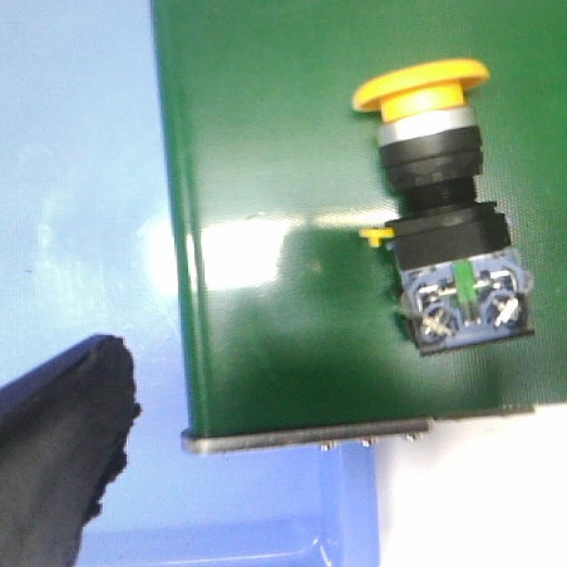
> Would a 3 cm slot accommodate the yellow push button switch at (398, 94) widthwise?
yes
